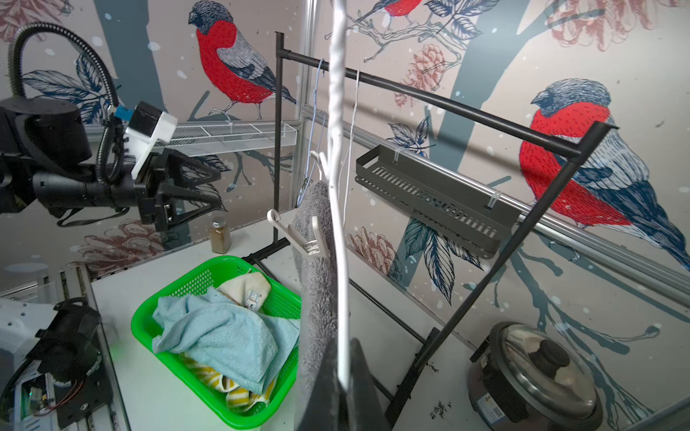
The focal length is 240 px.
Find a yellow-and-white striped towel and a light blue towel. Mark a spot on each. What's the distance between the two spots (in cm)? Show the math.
Yellow-and-white striped towel: at (240, 400), depth ≈ 48.1 cm
Light blue towel: at (240, 342), depth ≈ 52.0 cm
Gap across the image ≈ 9.0 cm
Depth gap = 52.0 − 48.1 = 3.9 cm
Distance = √(gap across the image² + depth gap²) = √(9.0² + 3.9²) = 9.8 cm
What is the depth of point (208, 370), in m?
0.512
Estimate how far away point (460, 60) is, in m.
0.598
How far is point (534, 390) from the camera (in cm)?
46.4
